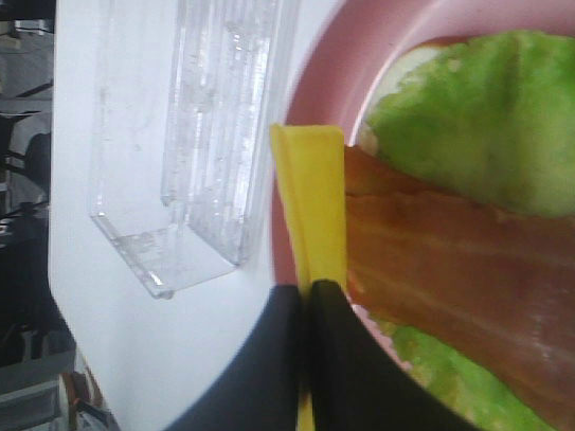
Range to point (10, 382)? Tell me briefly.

2621 millimetres or so.

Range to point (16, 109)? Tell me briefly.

2276 millimetres or so.

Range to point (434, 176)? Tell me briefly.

157 millimetres or so.

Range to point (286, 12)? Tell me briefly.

259 millimetres or so.

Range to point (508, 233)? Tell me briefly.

136 millimetres or so.

